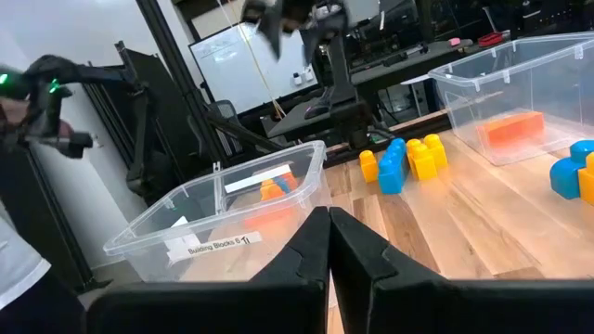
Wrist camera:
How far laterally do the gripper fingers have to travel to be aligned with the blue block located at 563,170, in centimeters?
right: 30.0

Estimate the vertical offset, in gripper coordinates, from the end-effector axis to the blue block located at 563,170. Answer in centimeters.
down: 7.3

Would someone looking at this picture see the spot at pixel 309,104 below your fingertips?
no

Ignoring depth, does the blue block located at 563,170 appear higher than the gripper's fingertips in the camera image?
yes

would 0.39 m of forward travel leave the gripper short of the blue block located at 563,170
no

